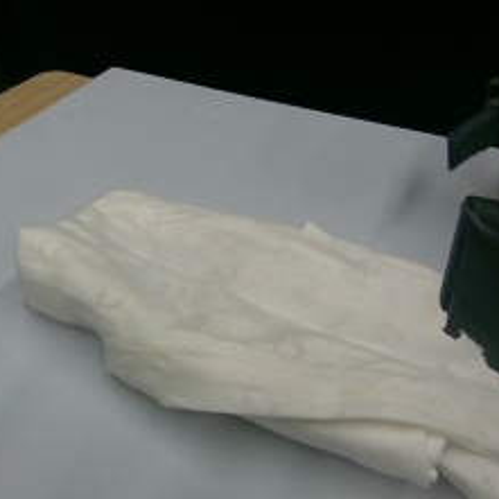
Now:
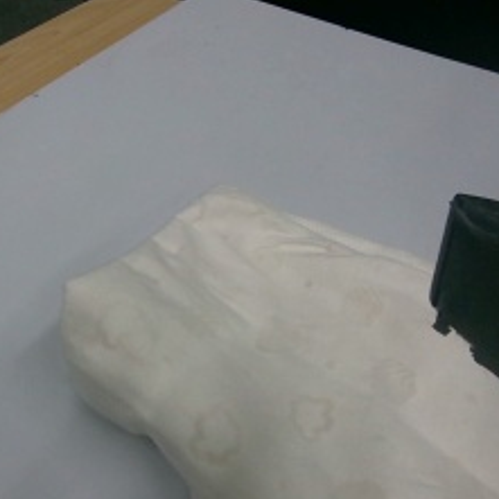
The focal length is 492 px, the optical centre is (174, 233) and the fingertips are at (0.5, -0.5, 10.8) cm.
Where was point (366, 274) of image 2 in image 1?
[213, 224]
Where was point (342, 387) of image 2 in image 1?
[193, 278]
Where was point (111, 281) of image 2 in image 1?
[47, 230]
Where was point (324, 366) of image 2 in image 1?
[183, 271]
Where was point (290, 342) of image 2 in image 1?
[163, 262]
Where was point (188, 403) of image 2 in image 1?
[96, 282]
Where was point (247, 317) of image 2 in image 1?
[136, 252]
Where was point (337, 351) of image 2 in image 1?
[192, 263]
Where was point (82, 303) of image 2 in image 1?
[28, 239]
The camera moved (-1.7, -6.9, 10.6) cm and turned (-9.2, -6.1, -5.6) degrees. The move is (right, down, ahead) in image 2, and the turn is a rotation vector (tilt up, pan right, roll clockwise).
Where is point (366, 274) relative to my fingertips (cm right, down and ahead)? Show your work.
Match in image 1: (213, 224)
Lens distortion: small
Corrected for the turn = (213, 224) rotated by (9.2, 6.1, 5.6) degrees = (272, 150)
Parallax in y = 150 - 274 = -124 px
Pixels from centre = 150 - 233 = -83 px
Depth = (focal length * move down - pixels from centre * move ahead) / parallax = (492 * (-6.9) - (-83) * 10.6) / (-124) = (-3394.8 - (-879.8)) / (-124) = -2515 / (-124) = 20.3 cm
Right of the camera = (x - centre x) * depth / focal length = (366 - 174) * 20.3 / 492 = 7.9 cm
Down from the camera = (y - centre y) * depth / focal length = (274 - 233) * 20.3 / 492 = 1.7 cm
Offset = (right, down, depth) - fingertips = (7.9, 1.7, 20.3) - (0.5, -0.5, 10.8) = (7.4, 2.2, 9.5) cm
Between the fingers? no
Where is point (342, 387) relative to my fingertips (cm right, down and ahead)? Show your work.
Match in image 1: (193, 278)
Lens distortion: small
Corrected for the turn = (193, 278) rotated by (9.2, 6.1, 5.6) degrees = (245, 203)
Parallax in y = 203 - 387 = -184 px
Pixels from centre = 203 - 233 = -30 px
Depth = (focal length * move down - pixels from centre * move ahead) / parallax = (492 * (-6.9) - (-30) * 10.6) / (-184) = (-3394.8 - (-318)) / (-184) = -3076.8 / (-184) = 16.7 cm
Right of the camera = (x - centre x) * depth / focal length = (342 - 174) * 16.7 / 492 = 5.7 cm
Down from the camera = (y - centre y) * depth / focal length = (387 - 233) * 16.7 / 492 = 5.2 cm
Offset = (right, down, depth) - fingertips = (5.7, 5.2, 16.7) - (0.5, -0.5, 10.8) = (5.2, 5.7, 5.9) cm
Between the fingers? no
